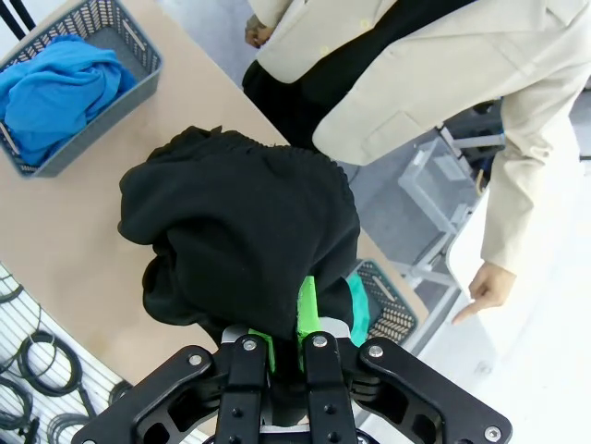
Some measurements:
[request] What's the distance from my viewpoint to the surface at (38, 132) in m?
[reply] 0.38
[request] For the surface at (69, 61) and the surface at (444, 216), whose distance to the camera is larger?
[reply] surface at (444, 216)
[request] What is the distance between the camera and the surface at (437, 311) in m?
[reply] 2.07
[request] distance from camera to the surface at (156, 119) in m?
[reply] 0.59
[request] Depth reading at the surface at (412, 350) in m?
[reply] 2.00
